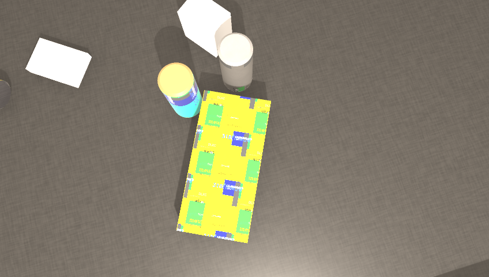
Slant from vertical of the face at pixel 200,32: 0°
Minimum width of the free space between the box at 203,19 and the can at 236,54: 3 centimeters
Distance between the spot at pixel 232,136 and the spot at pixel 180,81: 12 centimeters
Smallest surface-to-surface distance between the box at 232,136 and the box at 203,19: 8 centimeters
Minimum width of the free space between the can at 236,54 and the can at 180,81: 5 centimeters
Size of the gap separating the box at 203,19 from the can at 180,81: 7 centimeters
